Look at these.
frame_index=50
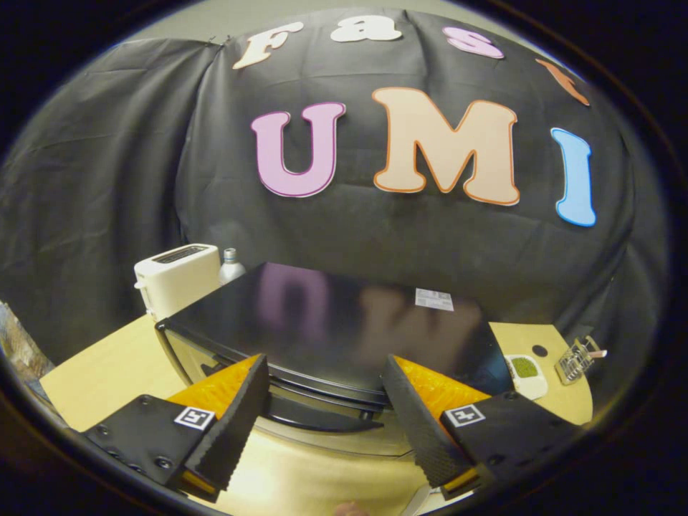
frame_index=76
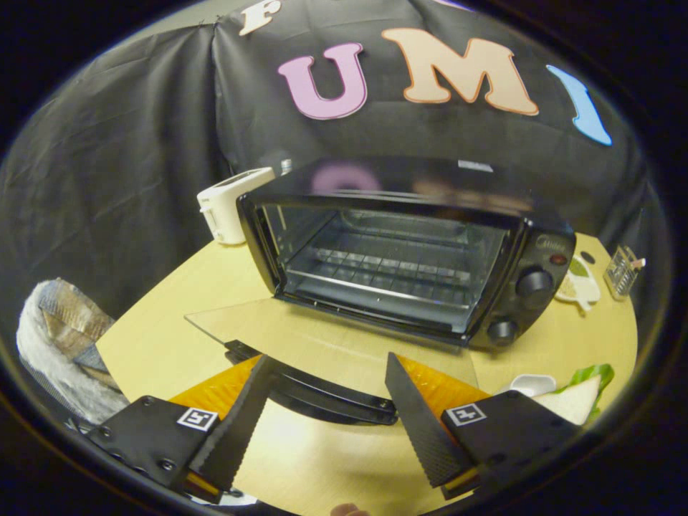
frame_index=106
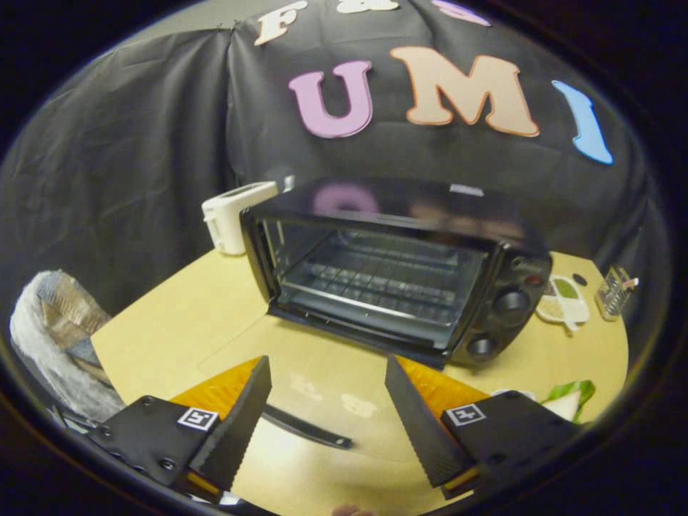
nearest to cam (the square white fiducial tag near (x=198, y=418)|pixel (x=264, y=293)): The square white fiducial tag near (x=198, y=418).
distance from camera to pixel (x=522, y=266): 145 mm.
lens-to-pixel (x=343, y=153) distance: 659 mm.
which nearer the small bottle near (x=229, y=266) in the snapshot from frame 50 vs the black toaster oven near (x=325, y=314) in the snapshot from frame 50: The black toaster oven.
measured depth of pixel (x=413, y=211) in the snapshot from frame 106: 212 mm.
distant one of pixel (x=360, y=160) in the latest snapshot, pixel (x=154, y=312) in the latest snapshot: Pixel (x=360, y=160) in the latest snapshot.
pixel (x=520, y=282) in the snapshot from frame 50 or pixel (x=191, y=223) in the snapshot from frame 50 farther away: Pixel (x=191, y=223) in the snapshot from frame 50.
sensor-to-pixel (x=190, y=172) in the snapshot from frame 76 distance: 614 mm.
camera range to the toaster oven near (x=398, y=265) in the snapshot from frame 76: 328 mm.
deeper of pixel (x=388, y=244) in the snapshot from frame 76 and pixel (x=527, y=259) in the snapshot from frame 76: Pixel (x=388, y=244) in the snapshot from frame 76.
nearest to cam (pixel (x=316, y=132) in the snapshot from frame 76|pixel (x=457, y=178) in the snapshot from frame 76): Pixel (x=457, y=178) in the snapshot from frame 76.
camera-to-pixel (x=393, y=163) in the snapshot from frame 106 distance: 609 mm.
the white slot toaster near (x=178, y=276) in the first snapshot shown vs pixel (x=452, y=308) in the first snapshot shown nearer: Pixel (x=452, y=308) in the first snapshot shown.
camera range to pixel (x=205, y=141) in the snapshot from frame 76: 612 mm.
